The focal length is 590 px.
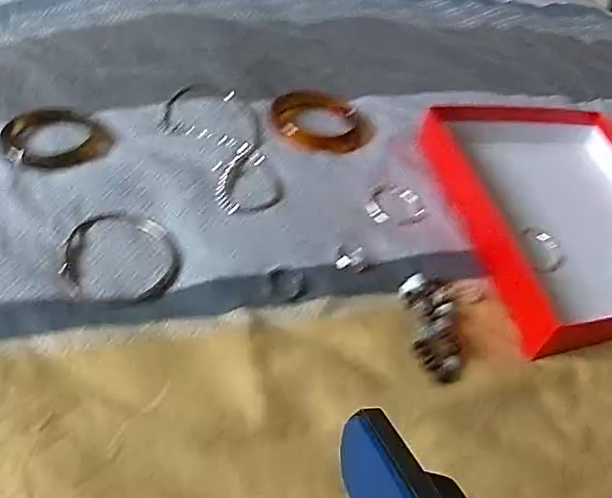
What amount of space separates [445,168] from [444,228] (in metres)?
0.050

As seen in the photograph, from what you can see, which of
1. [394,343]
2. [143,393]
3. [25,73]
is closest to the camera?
[143,393]

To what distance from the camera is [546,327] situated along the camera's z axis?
33.6cm

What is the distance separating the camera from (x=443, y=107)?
456 mm

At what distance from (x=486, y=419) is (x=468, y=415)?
0.012 metres

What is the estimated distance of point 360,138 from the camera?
46.7 cm

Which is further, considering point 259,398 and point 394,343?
point 394,343

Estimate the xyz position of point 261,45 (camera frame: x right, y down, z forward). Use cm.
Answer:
(-3.7, -19.6, 54.7)

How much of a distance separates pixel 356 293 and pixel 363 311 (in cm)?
1.3

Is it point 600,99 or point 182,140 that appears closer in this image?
point 182,140

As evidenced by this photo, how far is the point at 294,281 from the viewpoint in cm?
35.2

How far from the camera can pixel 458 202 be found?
422 millimetres

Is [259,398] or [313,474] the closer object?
[313,474]

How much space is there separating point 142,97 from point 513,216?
308 mm

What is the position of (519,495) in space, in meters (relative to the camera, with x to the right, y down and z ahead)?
(0.121, 0.127, 0.283)

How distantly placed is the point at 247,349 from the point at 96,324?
84 mm

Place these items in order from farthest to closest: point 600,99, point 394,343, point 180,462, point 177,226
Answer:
point 600,99 > point 177,226 > point 394,343 > point 180,462

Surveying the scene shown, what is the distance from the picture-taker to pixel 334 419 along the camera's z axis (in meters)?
0.292

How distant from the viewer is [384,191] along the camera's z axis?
427 mm

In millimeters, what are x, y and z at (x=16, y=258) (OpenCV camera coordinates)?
(-172, 6, 323)

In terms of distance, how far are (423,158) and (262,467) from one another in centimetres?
28.6

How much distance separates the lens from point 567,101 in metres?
0.591

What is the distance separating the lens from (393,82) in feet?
1.778
